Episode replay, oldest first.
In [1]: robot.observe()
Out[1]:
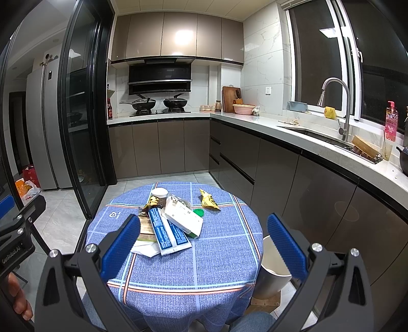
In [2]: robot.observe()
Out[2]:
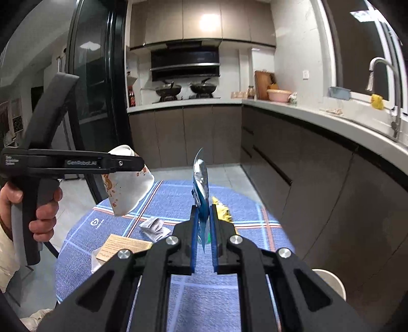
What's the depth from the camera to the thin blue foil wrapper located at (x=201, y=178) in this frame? 12.5 centimeters
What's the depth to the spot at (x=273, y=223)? 33.7 centimeters
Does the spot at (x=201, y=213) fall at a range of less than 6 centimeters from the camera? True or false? false
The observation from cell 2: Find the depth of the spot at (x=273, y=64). 159.6 centimeters
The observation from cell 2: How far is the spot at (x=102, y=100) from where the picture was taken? 119.1 centimeters
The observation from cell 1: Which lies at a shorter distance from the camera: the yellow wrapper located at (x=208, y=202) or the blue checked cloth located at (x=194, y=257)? the blue checked cloth
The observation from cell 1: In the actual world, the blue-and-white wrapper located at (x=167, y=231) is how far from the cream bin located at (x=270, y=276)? 35.8 centimeters
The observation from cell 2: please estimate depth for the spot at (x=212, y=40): 139.8 centimeters
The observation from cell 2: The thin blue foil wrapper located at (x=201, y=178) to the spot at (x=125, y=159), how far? 9.7 centimeters
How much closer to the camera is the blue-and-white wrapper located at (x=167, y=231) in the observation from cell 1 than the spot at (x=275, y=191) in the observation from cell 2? 64.5 centimeters
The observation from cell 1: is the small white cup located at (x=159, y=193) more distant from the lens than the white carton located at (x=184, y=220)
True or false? true
